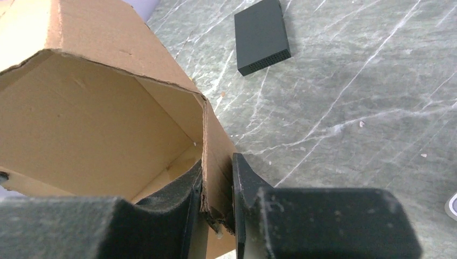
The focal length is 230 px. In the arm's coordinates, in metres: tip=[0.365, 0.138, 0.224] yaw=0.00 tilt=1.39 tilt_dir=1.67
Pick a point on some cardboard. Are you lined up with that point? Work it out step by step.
Cardboard: at (110, 127)
Spot straight below the gripper: (310, 208)
Offset right in the image ≈ -0.212 m
Offset up in the image ≈ 0.099 m
Image right, in the arm's axes = (cos(yaw), sin(yaw)) = (cos(0.00), sin(0.00)) = (1.000, 0.000)
Image up, in the arm's axes = (-sin(yaw), cos(yaw)) = (0.000, 1.000)
Move = offset right × image right + offset up × image up = -0.212 × (1.000, 0.000) + 0.099 × (0.000, 1.000) = (-0.212, 0.099) m
Goal = tip + move = (0.365, 0.138) + (-0.212, 0.099) = (0.153, 0.237) m
Length of the move = √((-0.212)² + 0.099²) = 0.234 m
Lined up (within 0.02 m)? 0.234 ≥ 0.02, so no
